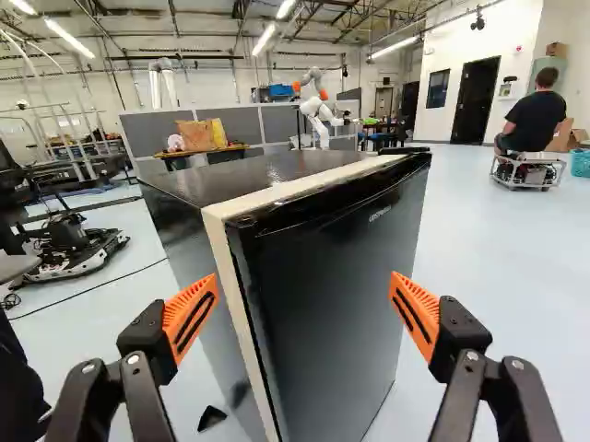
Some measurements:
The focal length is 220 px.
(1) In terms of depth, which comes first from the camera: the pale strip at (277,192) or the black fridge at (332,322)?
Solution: the pale strip
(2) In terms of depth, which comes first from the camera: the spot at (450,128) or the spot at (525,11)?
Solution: the spot at (525,11)
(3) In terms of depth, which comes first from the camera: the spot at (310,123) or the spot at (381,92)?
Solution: the spot at (310,123)
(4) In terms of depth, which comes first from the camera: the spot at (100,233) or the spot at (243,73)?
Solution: the spot at (100,233)
